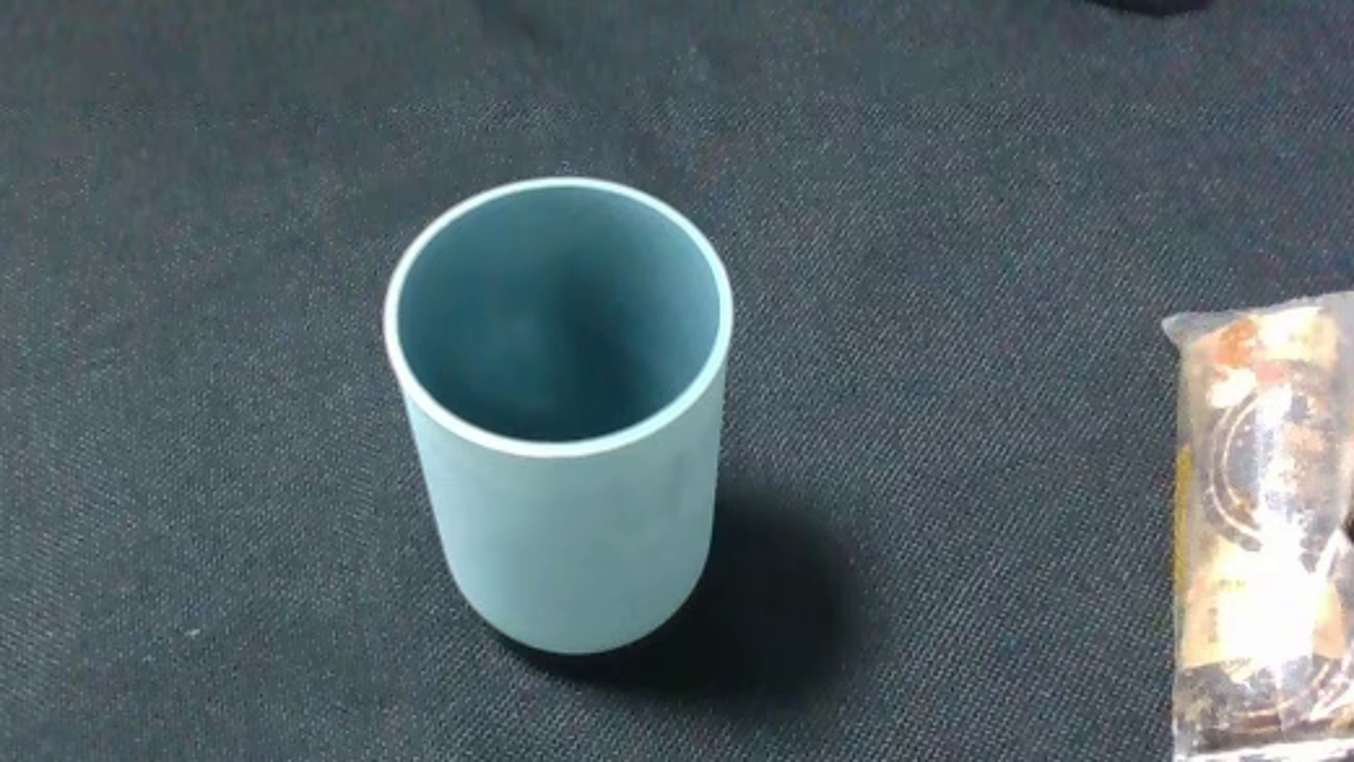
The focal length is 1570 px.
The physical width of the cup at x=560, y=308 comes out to 63 millimetres.
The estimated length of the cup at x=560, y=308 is 110 millimetres.
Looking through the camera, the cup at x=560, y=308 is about 361 millimetres away.
